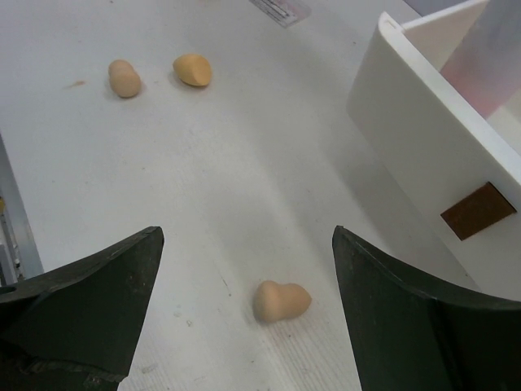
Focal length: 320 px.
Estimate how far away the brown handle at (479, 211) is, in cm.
18.1
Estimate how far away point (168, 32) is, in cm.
50.3
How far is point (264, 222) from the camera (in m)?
0.372
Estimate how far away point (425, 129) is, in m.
0.196
